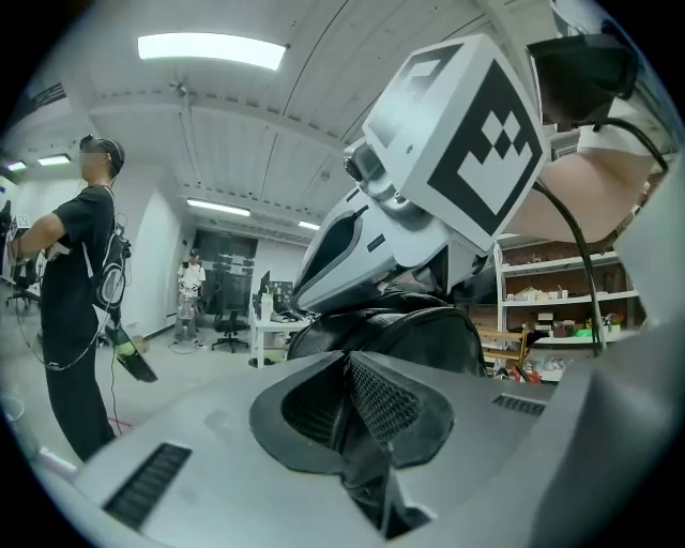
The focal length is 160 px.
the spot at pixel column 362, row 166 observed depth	0.11 m
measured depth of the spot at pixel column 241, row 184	2.39 m
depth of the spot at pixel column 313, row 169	2.16 m
